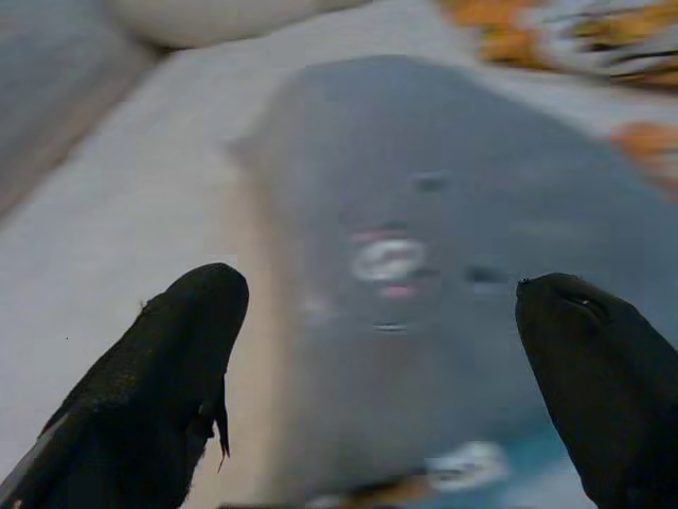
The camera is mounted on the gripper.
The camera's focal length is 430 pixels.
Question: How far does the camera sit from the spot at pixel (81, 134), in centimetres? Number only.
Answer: 80.7

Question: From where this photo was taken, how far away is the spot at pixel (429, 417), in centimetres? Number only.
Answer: 18.4

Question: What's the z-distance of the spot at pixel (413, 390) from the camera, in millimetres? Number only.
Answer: 186

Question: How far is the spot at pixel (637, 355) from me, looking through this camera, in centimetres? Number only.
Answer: 6.6

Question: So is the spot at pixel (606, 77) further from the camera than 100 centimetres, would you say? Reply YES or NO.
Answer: NO.

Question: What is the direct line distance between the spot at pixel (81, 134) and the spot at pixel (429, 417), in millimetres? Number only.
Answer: 869

